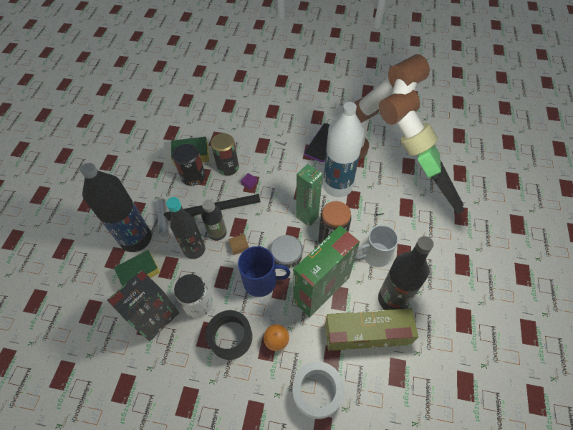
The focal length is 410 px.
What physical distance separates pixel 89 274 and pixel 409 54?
1296 mm

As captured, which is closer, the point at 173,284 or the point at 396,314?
the point at 396,314

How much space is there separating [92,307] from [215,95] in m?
0.790

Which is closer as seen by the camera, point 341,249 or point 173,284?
point 341,249

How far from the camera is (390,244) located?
1076 mm

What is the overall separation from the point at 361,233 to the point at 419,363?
35.9cm

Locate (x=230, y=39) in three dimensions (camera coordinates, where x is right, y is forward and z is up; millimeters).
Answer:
(-212, 1583, 670)

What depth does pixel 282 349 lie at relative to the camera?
0.953m

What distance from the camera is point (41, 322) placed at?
3.349 ft

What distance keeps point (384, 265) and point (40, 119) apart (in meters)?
1.206

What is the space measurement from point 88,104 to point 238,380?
41.62 inches

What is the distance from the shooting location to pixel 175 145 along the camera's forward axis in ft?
4.133

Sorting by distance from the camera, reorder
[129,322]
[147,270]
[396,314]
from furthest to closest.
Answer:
1. [147,270]
2. [396,314]
3. [129,322]

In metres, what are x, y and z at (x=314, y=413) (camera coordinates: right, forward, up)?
(0.059, 0.861, -0.412)

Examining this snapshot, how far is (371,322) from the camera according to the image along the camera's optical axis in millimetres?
935

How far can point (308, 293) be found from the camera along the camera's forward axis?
2.937ft

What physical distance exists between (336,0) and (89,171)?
4.291 ft

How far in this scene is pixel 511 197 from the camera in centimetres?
118.8

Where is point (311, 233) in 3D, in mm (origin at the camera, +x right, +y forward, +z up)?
(68, 1137, -52)

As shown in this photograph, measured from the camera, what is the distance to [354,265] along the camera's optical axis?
1085 mm

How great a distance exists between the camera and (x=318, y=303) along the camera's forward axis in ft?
3.224

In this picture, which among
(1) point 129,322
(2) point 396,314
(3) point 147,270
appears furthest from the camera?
(3) point 147,270
